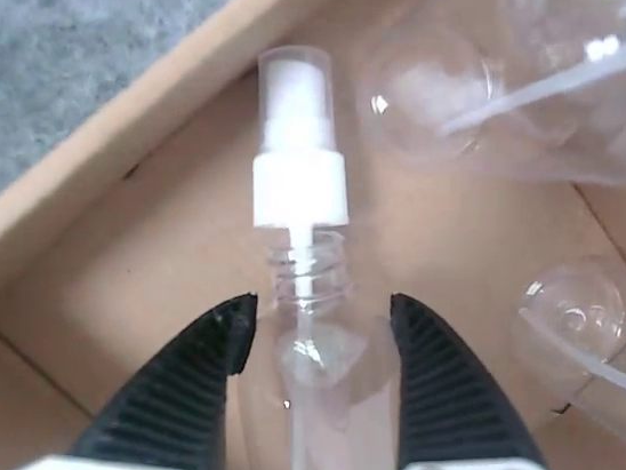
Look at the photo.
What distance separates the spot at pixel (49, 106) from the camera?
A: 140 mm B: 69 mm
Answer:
A
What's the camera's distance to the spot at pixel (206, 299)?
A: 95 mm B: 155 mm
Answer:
B
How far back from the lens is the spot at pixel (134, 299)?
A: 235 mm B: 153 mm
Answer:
B
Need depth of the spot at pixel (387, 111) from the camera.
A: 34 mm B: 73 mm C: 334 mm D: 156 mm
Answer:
D
